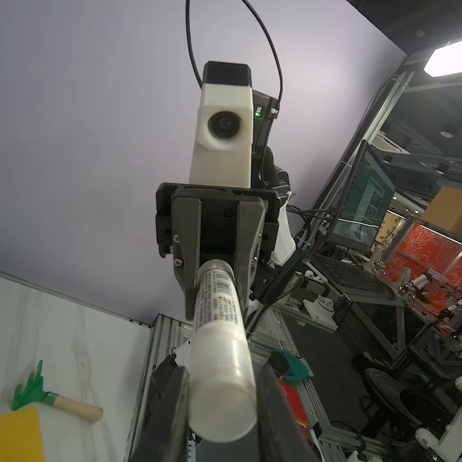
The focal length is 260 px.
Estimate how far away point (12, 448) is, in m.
0.421
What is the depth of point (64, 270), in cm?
77.1
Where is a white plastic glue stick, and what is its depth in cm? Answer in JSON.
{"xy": [221, 375], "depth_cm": 9.2}
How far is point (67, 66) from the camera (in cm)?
60.3
